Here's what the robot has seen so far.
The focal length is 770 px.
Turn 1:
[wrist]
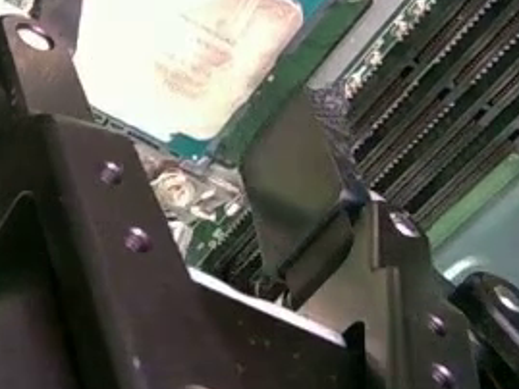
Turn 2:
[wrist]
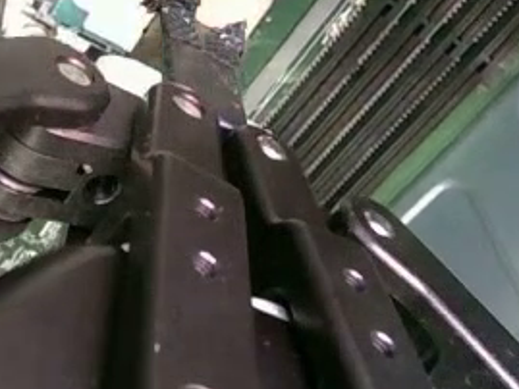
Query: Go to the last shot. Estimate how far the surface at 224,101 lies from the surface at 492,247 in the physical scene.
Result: That's roughly 88 mm.
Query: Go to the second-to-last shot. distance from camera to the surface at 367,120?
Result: I'd say 176 mm.
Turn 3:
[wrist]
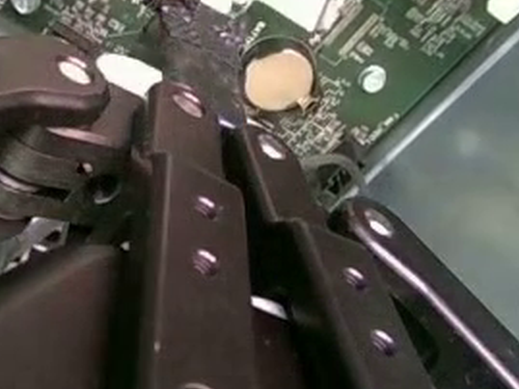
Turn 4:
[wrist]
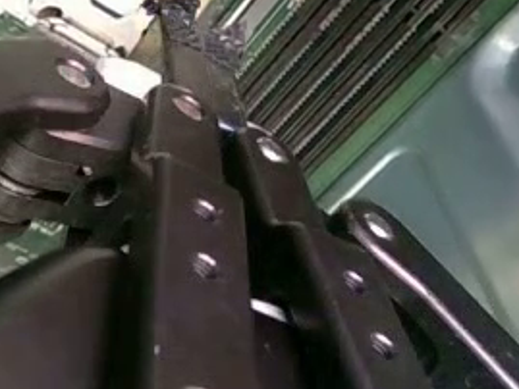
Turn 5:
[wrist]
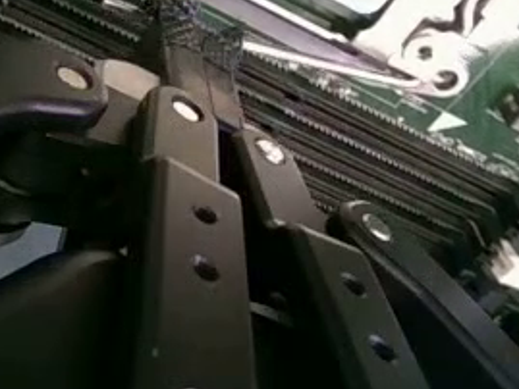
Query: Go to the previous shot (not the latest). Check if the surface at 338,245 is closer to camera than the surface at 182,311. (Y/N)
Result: N.
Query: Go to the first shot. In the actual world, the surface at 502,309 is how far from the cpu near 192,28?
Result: ~76 mm
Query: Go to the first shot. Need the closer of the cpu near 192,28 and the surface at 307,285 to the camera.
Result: Pretty sure it's the surface at 307,285.
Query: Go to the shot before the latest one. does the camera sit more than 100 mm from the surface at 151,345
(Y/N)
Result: N.
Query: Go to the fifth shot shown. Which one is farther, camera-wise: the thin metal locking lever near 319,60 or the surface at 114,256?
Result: Probably the thin metal locking lever near 319,60.
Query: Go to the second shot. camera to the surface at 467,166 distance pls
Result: It's 216 mm away.
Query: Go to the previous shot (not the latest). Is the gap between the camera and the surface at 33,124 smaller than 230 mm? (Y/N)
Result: Y.
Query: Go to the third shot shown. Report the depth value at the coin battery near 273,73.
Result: Looks like 216 mm.
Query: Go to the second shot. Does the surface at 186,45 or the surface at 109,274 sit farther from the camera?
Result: The surface at 186,45 is deeper.
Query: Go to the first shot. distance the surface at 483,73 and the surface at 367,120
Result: roughly 26 mm
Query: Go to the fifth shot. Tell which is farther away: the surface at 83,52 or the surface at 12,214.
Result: I'd go with the surface at 83,52.
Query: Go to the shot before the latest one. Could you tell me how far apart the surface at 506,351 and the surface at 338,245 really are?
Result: Straight line: 27 mm.
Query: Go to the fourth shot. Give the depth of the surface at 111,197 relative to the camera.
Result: Maybe 113 mm.
